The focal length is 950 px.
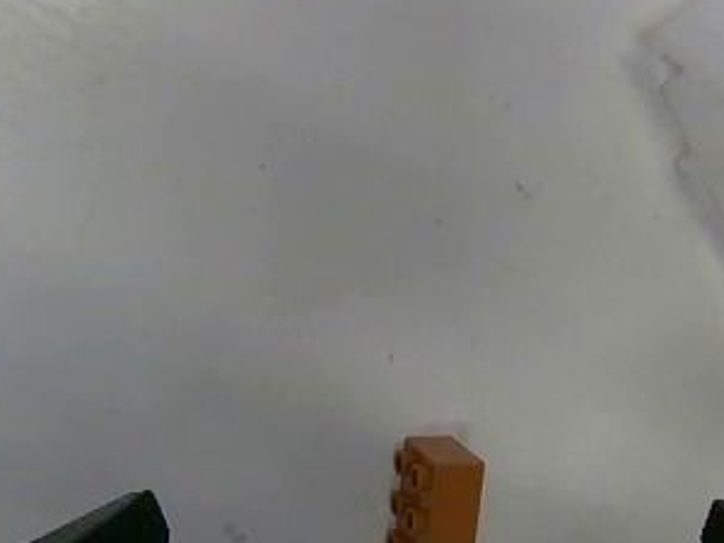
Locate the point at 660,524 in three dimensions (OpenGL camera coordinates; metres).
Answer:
(0.129, -0.110, -0.390)

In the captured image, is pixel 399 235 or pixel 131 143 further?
pixel 399 235

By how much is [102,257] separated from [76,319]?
2.1 cm

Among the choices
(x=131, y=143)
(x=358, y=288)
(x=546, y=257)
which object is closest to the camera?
(x=131, y=143)

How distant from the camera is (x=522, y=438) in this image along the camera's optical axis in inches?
14.25

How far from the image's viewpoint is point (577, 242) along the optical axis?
14.07 inches

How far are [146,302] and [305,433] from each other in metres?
0.071

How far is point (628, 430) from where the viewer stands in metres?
0.378

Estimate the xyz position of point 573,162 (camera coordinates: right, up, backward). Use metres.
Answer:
(0.079, 0.040, -0.352)

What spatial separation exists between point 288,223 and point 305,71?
0.049 m

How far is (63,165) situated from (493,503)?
0.642 ft

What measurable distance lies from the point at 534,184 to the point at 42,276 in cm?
17.0

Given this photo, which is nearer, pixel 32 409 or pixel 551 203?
pixel 32 409

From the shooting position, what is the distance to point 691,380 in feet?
1.259

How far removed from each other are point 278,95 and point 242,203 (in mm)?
36

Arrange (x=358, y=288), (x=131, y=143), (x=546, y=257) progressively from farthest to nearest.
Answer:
(x=546, y=257), (x=358, y=288), (x=131, y=143)

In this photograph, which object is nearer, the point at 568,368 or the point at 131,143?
the point at 131,143

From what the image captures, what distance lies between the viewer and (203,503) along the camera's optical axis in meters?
0.326

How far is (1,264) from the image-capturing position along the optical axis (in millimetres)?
297

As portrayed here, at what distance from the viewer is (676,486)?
39.0cm

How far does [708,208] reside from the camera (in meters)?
0.374

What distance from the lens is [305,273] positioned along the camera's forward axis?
326mm

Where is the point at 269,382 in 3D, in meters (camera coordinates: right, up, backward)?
(-0.031, -0.039, -0.327)
